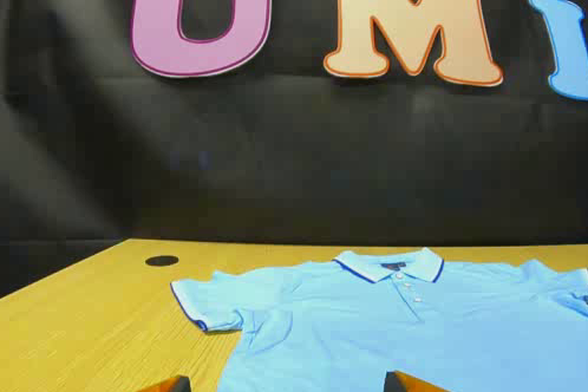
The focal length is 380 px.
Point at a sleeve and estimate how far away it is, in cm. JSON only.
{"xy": [216, 301], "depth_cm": 38.6}
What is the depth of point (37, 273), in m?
0.659
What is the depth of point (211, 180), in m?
0.654
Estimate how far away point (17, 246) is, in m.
0.634
